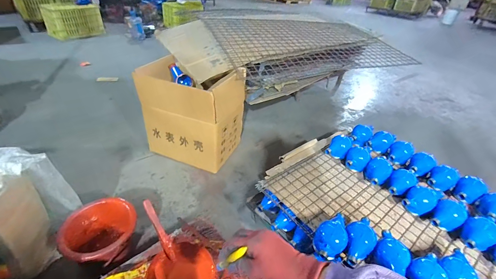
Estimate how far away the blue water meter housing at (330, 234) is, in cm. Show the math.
Edges: (332, 218), (332, 260)
Actual size ≈ 12.1 cm
Size in the image = 260 − 218 = 42 px
Focal length ≈ 250 px
Distance = focal length × actual size / size in the image = 250 × 12.1 / 42 = 72.0 cm
